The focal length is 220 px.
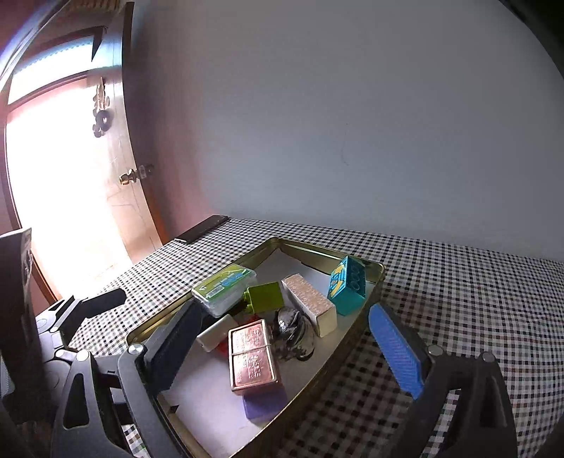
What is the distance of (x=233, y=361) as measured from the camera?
177mm

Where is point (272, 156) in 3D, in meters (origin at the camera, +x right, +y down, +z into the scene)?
(-0.028, -0.210, 0.499)

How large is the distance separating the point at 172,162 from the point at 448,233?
905 mm

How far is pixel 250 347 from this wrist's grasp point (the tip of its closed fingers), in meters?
0.094

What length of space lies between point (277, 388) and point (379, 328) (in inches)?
4.61

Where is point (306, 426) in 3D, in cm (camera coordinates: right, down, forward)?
(2.1, 16.9, 14.3)

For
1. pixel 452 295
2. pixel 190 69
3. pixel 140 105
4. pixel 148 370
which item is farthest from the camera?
pixel 140 105

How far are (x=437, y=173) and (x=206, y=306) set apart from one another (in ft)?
1.466

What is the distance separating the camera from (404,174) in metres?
0.361

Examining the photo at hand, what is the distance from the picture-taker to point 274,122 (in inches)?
17.73

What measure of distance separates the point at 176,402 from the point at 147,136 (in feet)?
3.268

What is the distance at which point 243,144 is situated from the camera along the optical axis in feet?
1.724

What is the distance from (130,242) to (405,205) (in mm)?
1314

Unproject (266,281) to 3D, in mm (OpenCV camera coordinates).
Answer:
(-26, 59, 319)

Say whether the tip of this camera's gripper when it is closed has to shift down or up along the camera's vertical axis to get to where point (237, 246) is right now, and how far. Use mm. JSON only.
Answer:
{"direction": "up", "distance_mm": 28}

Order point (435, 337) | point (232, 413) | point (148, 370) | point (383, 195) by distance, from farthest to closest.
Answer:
point (383, 195), point (435, 337), point (232, 413), point (148, 370)

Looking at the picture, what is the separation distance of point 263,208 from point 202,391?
48.6 cm

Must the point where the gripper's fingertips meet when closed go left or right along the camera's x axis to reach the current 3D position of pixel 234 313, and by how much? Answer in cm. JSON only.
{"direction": "left", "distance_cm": 6.4}

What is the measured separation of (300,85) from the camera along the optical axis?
1.222 ft

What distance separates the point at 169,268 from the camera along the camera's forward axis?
0.423 m

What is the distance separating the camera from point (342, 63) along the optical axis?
306mm

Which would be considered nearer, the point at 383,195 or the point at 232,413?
the point at 232,413

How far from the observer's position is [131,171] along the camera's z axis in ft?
2.260

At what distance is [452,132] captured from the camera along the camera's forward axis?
26.6 cm

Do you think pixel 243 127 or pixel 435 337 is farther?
pixel 243 127

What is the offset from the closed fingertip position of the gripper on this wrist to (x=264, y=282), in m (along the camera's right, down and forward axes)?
(-0.031, 0.024, 0.189)

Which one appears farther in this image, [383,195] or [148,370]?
[383,195]
